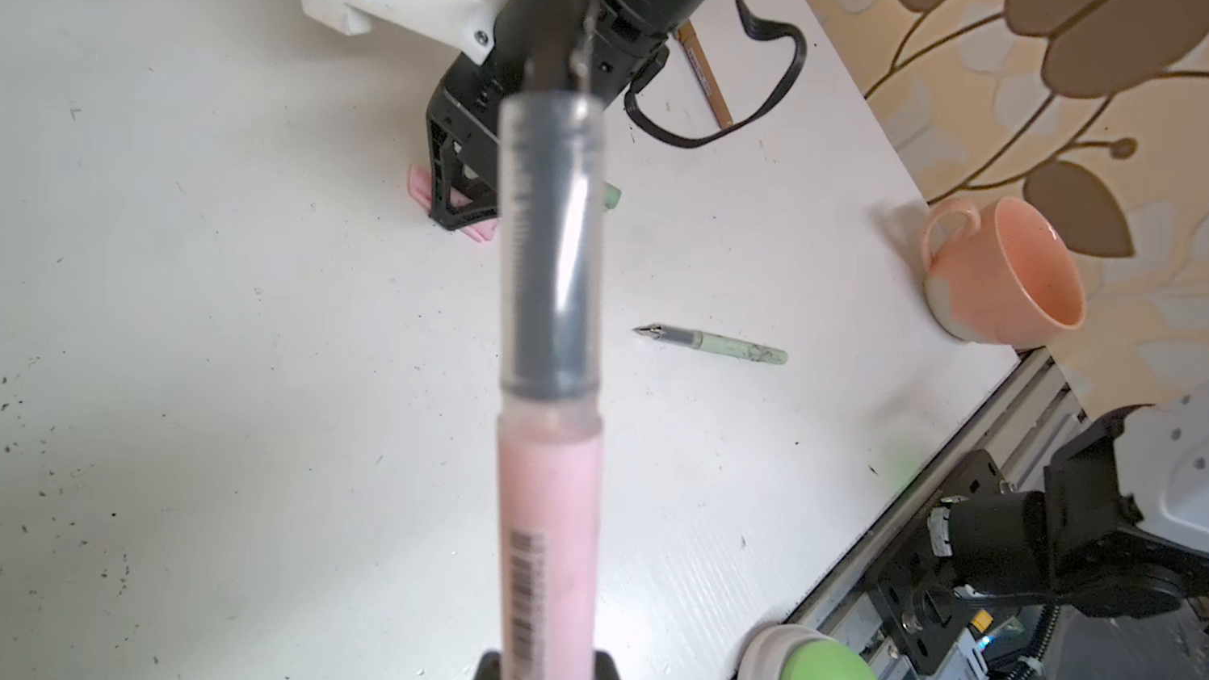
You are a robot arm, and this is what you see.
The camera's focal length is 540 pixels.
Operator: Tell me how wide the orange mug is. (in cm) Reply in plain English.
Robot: I'd put it at 13.1 centimeters.
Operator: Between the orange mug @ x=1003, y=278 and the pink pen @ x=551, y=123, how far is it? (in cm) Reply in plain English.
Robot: Just about 53.8 centimeters.
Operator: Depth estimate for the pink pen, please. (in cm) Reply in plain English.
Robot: Approximately 4.8 centimeters.
